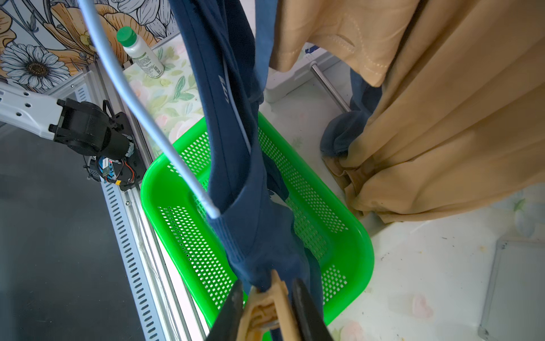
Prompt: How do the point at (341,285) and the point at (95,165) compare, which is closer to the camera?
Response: the point at (341,285)

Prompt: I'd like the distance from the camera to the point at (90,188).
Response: 0.476 meters

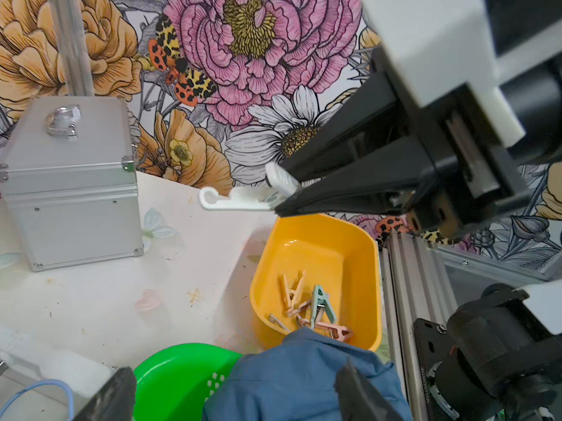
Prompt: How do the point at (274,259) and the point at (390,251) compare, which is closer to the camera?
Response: the point at (274,259)

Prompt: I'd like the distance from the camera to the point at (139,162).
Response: 0.709 meters

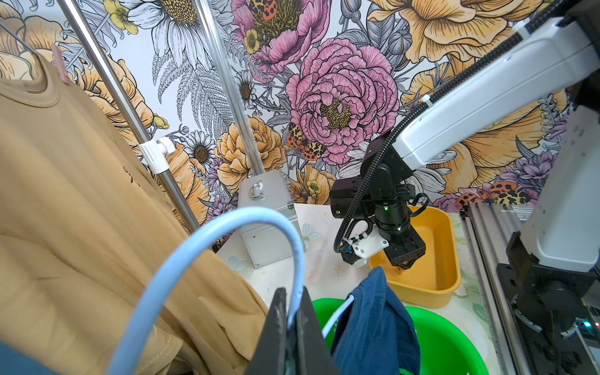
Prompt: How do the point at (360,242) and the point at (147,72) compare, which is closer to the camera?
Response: the point at (360,242)

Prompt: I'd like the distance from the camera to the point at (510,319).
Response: 0.370 meters

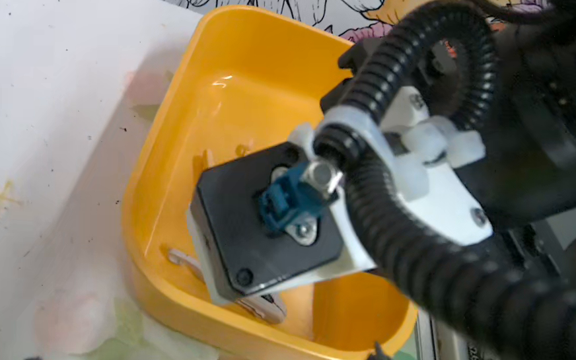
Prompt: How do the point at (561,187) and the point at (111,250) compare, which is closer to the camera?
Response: the point at (561,187)

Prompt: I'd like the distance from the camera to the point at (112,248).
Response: 0.276 meters

